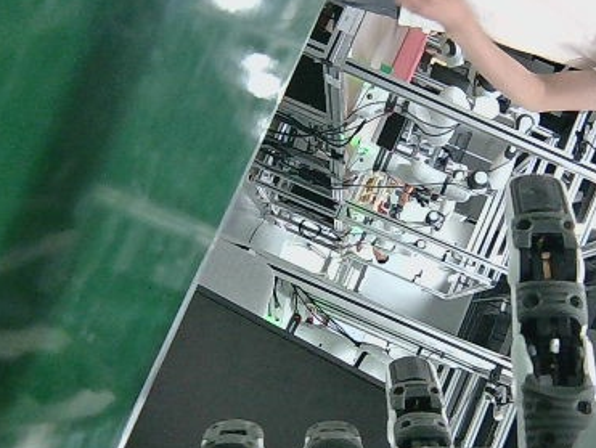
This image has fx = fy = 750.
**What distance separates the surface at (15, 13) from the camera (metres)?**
0.089 metres

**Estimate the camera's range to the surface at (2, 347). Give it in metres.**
0.124 metres

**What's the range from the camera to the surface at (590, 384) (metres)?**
0.172 metres

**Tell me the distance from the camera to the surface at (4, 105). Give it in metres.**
0.095 metres

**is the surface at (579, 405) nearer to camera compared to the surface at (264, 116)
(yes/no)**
yes

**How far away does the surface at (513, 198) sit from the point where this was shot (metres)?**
0.196 metres

